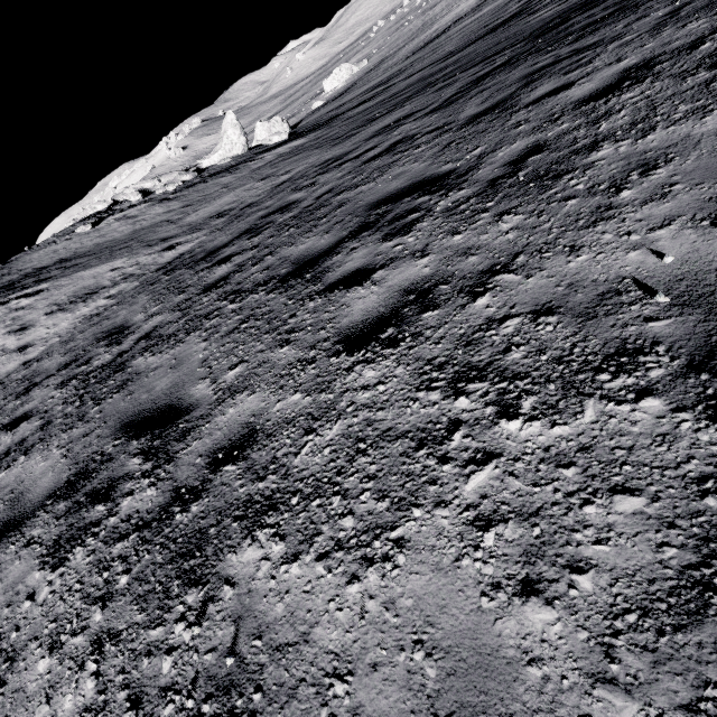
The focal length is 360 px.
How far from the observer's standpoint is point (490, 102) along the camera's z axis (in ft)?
20.1

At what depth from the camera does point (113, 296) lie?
28.9 ft

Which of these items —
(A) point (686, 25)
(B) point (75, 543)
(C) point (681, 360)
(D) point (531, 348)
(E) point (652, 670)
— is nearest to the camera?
(E) point (652, 670)

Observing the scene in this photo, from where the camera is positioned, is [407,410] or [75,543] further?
[75,543]

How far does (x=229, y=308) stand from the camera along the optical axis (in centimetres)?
480

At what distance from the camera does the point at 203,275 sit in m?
6.69

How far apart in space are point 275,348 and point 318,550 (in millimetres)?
2016

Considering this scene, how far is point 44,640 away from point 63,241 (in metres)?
21.3

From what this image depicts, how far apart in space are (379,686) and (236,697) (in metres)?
0.64

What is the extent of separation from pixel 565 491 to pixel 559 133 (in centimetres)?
403

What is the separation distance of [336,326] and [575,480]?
215 centimetres

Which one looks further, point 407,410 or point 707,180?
point 707,180

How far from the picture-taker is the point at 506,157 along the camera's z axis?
4.06m

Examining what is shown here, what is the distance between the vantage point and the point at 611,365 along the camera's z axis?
1.72 metres

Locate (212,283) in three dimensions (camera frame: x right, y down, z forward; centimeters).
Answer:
(-249, -127, 609)

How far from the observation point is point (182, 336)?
16.0 feet

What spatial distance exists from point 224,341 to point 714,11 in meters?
7.02

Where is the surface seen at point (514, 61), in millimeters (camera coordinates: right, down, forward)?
(3505, -6670, 8039)

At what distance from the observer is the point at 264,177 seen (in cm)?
1189

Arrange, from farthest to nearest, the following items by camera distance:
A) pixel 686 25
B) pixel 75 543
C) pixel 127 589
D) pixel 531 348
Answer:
pixel 686 25 > pixel 75 543 > pixel 127 589 > pixel 531 348

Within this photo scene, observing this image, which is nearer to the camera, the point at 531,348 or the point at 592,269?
the point at 531,348

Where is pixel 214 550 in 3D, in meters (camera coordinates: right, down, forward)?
(-0.83, 1.10, 2.06)

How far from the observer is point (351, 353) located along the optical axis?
9.08ft
